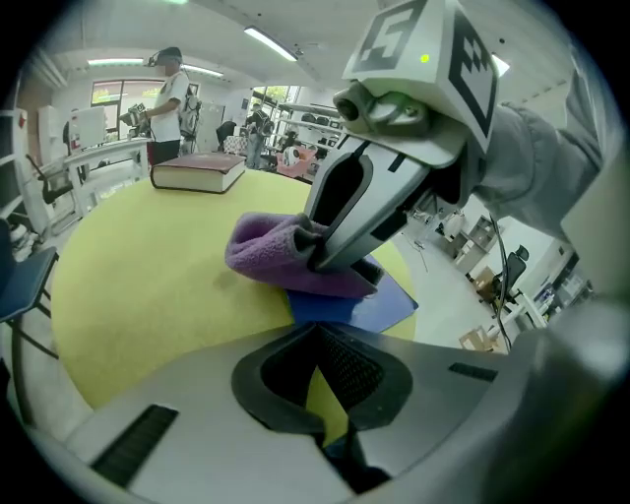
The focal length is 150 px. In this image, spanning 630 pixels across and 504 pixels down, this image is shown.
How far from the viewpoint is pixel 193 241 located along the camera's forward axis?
14.4cm

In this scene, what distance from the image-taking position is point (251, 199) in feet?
0.884

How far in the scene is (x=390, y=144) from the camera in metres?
0.090

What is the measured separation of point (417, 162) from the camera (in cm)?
7.7

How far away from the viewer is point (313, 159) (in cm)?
330.2

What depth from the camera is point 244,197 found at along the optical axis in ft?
0.878

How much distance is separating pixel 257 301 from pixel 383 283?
15.7 cm

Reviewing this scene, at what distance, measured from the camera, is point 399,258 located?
0.856 ft

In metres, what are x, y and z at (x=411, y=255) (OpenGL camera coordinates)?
(1.812, -0.112, -2.460)

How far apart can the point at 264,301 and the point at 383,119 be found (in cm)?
17.1

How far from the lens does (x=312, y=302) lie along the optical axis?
5.28 inches

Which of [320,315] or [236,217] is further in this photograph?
[236,217]

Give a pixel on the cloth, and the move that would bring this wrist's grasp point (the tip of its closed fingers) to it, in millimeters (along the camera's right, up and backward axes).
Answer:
[271,251], offset (-39, 52, 4)

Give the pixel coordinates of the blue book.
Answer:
(358, 307)

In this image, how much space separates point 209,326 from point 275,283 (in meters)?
0.062

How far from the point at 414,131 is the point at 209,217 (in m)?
0.249

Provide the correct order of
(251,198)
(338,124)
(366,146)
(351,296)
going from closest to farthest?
(366,146) < (351,296) < (251,198) < (338,124)

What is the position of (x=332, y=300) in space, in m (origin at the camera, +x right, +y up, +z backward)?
(0.018, -0.051, -0.142)

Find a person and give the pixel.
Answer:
(167, 94)

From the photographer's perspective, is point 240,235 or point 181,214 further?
point 181,214
